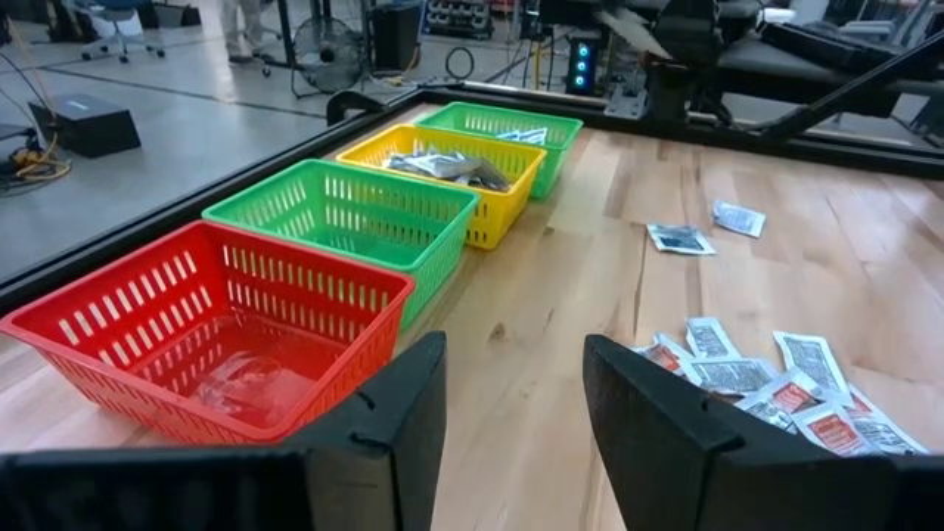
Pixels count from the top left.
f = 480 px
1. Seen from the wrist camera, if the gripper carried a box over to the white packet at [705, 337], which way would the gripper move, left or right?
right
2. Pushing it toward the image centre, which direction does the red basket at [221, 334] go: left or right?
right
